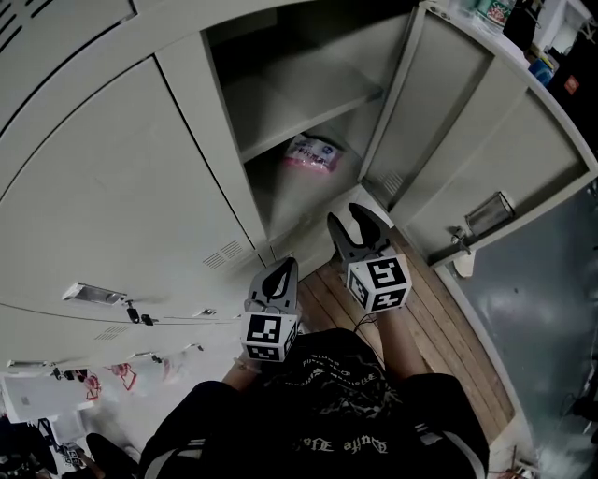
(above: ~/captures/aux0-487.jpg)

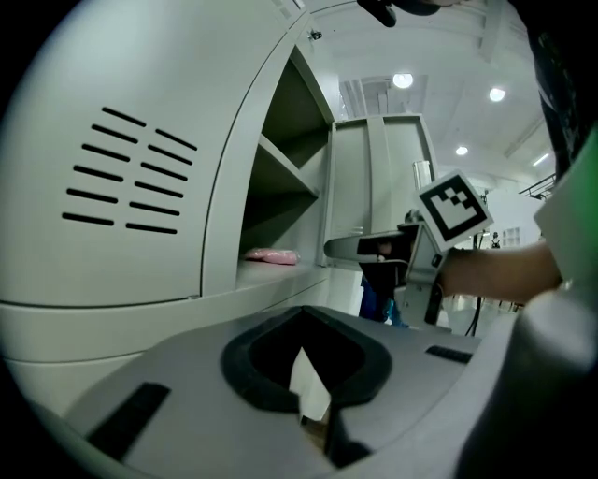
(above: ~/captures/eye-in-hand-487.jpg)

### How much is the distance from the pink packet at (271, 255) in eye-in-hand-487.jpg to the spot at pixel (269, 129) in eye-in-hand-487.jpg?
around 44.6 cm

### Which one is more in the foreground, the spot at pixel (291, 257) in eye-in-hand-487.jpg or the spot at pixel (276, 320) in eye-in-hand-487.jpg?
the spot at pixel (276, 320) in eye-in-hand-487.jpg

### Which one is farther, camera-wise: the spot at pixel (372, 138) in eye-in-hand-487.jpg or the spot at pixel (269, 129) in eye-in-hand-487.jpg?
the spot at pixel (269, 129) in eye-in-hand-487.jpg

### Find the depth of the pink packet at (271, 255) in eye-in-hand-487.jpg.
around 30.1 cm

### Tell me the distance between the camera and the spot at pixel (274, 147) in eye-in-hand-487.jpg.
around 21.6 cm

